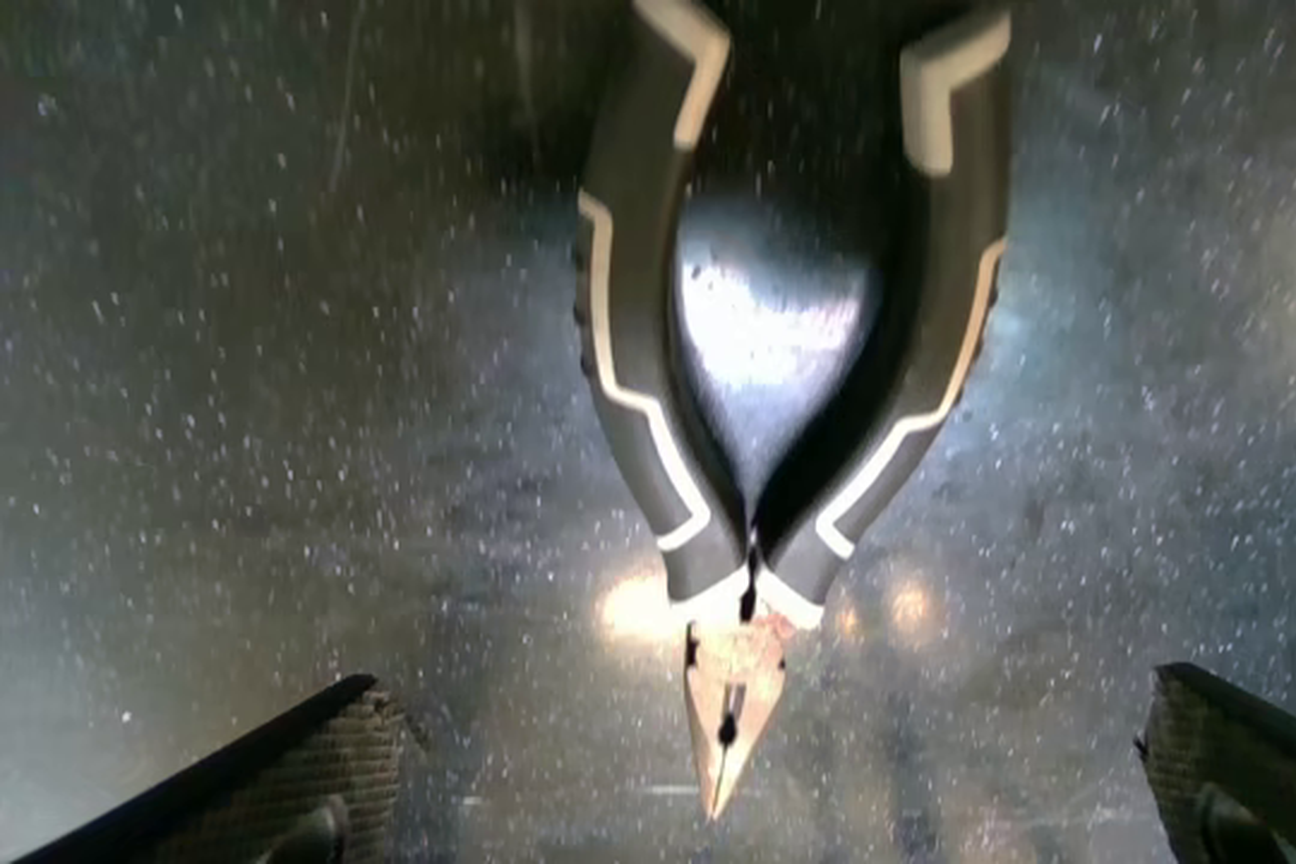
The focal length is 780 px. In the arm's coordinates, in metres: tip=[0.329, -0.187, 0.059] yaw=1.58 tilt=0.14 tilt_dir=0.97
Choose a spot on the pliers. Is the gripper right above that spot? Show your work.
Pliers: pixel (750, 567)
Where the gripper would land: (741, 543)
Error right in the picture ≈ 0.002 m
Error up in the picture ≈ -0.013 m
Picture right, in the arm's axes = (cos(yaw), sin(yaw)) = (cos(1.58), sin(1.58)) = (-0.009, 1.000)
Picture up, in the arm's axes = (-sin(yaw), cos(yaw)) = (-1.000, -0.009)
Move = error right × picture right + error up × picture up = 0.002 × (-0.009, 1.000) + (-0.013) × (-1.000, -0.009) = (0.013, 0.002) m
Target = tip + move = (0.329, -0.187) + (0.013, 0.002) = (0.342, -0.185) m
Distance to move = √(0.013² + 0.002²) = 0.013 m
Lined up (within 0.02 m)? 0.013 < 0.02, so yes
